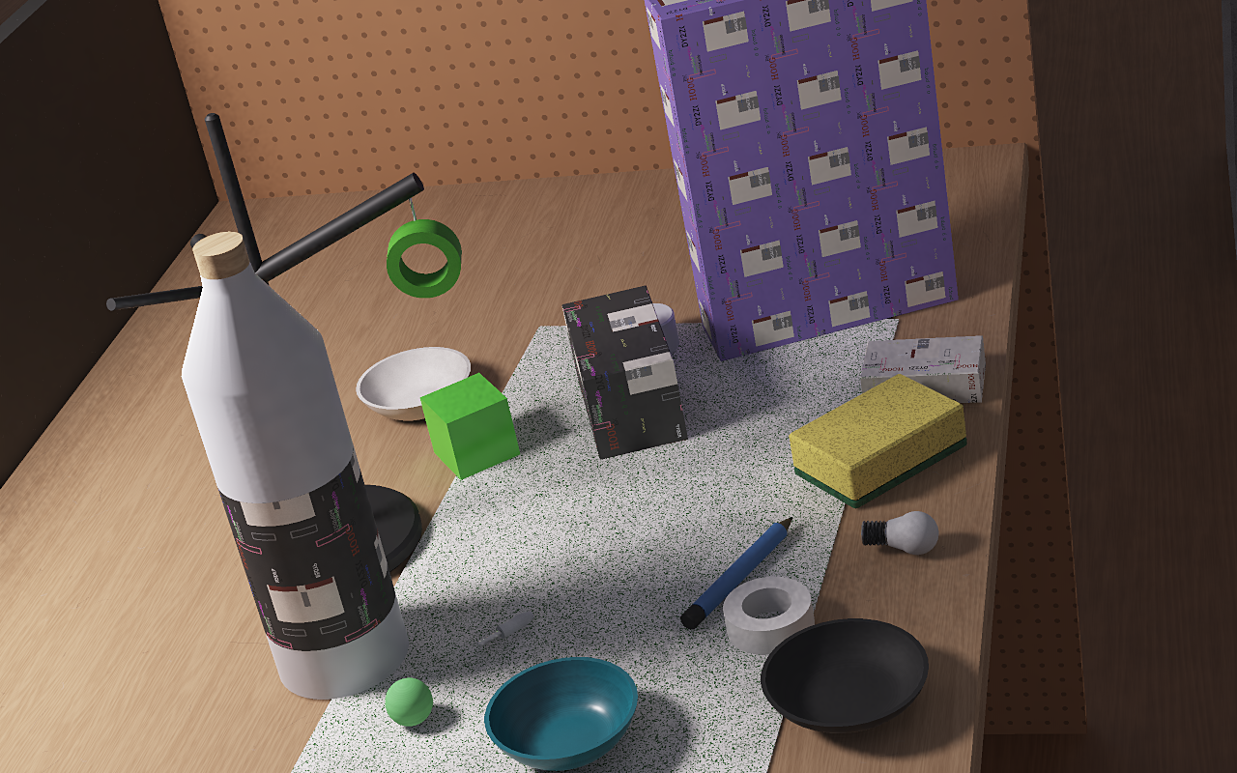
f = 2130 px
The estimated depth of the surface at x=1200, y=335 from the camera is 286 centimetres.
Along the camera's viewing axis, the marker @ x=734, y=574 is 139 centimetres out.
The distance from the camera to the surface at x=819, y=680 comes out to 130 centimetres.
